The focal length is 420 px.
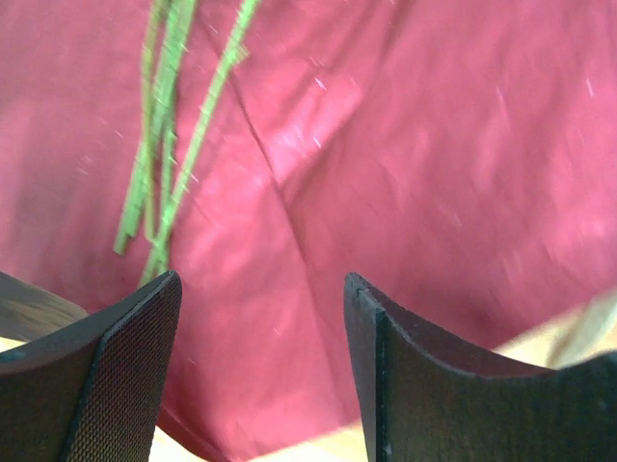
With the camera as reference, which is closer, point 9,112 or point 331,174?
point 331,174

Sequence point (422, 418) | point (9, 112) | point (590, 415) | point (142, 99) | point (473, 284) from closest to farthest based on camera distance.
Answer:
point (590, 415) → point (422, 418) → point (473, 284) → point (142, 99) → point (9, 112)

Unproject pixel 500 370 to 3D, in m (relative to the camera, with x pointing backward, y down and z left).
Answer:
(-0.066, 0.021, -0.029)

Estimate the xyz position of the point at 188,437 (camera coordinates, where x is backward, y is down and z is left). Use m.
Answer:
(-0.259, 0.132, 0.077)

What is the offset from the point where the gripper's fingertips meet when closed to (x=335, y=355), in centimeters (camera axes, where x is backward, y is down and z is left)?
(-9.7, 5.5, -3.2)

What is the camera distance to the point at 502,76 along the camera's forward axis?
9.26 inches

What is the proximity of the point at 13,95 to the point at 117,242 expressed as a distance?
0.189 m

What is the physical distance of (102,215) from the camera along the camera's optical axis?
30.9 centimetres

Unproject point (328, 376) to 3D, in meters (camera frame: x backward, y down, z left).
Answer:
(-0.245, 0.086, -0.011)

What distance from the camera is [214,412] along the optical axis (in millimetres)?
262

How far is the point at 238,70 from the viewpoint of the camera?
0.929 ft

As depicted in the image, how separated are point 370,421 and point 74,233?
0.294 metres

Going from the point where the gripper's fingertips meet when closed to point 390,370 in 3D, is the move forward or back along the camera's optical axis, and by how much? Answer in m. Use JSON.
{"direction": "back", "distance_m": 0.060}

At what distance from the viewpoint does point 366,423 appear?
11.1 centimetres

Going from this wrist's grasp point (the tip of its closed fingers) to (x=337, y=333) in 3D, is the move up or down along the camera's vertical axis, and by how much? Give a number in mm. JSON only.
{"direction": "down", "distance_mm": 42}

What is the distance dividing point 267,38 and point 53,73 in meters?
0.205

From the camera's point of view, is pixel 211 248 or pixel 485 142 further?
pixel 211 248

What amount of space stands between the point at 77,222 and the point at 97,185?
0.034 m

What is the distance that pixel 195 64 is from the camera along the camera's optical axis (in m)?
0.296

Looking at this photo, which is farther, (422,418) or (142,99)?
(142,99)

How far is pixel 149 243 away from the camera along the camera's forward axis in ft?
0.952

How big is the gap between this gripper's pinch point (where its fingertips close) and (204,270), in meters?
0.139

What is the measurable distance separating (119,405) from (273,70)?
23.7cm

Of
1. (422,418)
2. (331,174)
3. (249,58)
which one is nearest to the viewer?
(422,418)

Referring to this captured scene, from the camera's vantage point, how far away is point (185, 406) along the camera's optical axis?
0.266 meters

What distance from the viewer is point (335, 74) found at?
0.857ft

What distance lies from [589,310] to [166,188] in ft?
0.858
